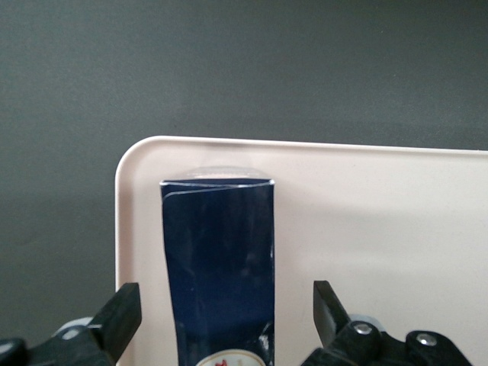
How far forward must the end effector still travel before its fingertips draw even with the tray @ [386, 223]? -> 73 mm.
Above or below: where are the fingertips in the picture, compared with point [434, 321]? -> Above.
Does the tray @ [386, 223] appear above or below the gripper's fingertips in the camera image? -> Above.
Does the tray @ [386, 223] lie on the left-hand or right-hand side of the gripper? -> Right.
